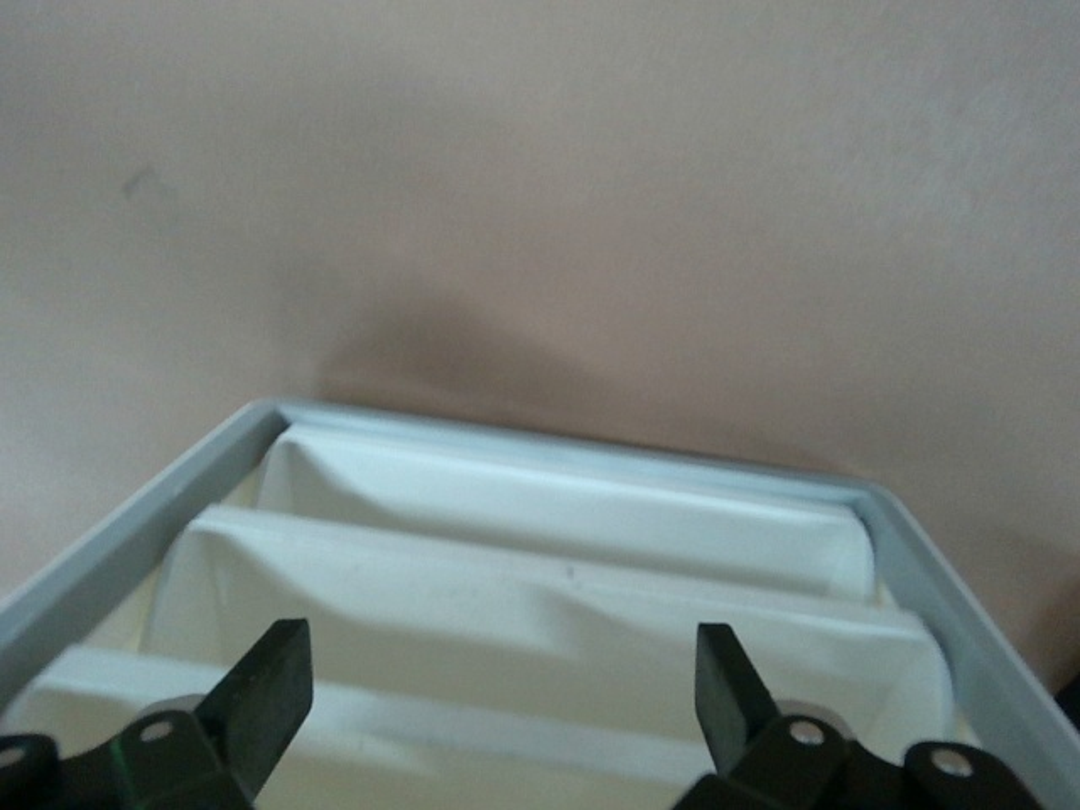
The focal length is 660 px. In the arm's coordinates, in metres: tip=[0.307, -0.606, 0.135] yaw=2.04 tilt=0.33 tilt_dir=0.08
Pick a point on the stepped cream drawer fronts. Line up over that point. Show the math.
Stepped cream drawer fronts: pixel (557, 591)
Going straight down, the gripper lands at: (558, 440)
Error right in the image ≈ 0.008 m
Error up in the image ≈ -0.020 m
Image right, in the arm's axes = (cos(yaw), sin(yaw)) = (cos(2.04), sin(2.04)) = (-0.452, 0.892)
Image up, in the arm's axes = (-sin(yaw), cos(yaw)) = (-0.892, -0.452)
Move = error right · image right + error up · image up = 0.008 · (-0.452, 0.892) + (-0.020) · (-0.892, -0.452) = (0.014, 0.016) m
Goal = tip + move = (0.307, -0.606) + (0.014, 0.016) = (0.321, -0.590) m
Length of the move = √(0.014² + 0.016²) = 0.021 m
Lined up to begin with (within 0.02 m)? 0.021 ≥ 0.02, so no
